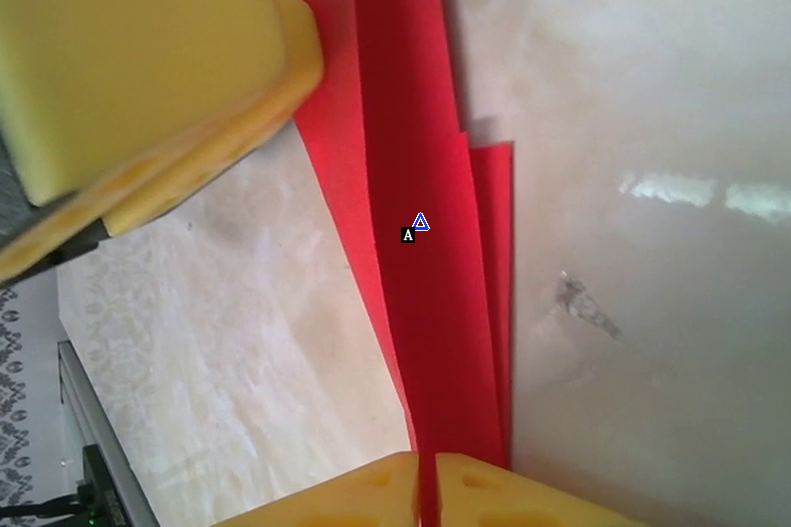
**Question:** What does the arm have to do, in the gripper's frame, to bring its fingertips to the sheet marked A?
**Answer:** 2 millimeters left, then 42 millimeters up, then 17 millimeters forward

